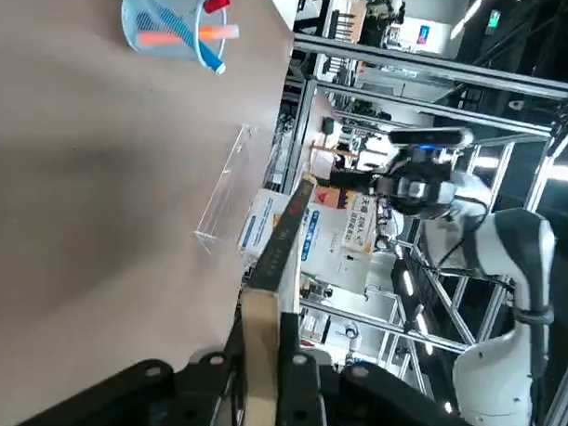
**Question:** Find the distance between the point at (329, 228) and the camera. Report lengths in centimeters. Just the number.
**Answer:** 89.9

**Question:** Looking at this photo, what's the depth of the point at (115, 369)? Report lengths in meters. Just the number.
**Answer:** 0.622

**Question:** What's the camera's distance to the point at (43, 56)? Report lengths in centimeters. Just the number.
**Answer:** 34.5

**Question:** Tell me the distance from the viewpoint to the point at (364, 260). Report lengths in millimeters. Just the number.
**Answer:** 910

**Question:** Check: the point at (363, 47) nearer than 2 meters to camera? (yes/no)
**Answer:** yes

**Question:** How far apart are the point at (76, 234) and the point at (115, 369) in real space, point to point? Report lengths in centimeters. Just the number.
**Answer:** 30.3

